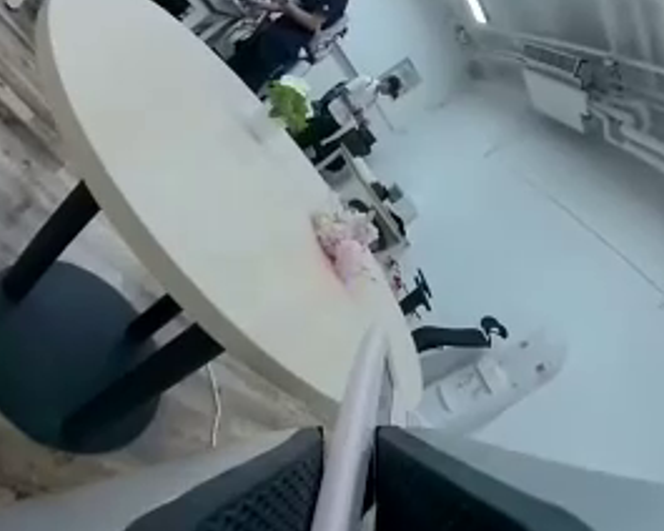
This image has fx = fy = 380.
How far into the scene is the surface at (552,149), counting from the camera?
It's about 3.82 metres away.
In the actual world, the surface at (384,3) is how far from the surface at (552,149)?
I'd say 3.13 metres.
What depth does the camera see the surface at (492,284) at?
I'd say 3.32 metres.
What is the distance between the camera and the surface at (31,41)?
That's 1.40 metres.
Next: the surface at (577,294) or the surface at (384,3), which is closer to the camera?
The surface at (577,294) is closer to the camera.
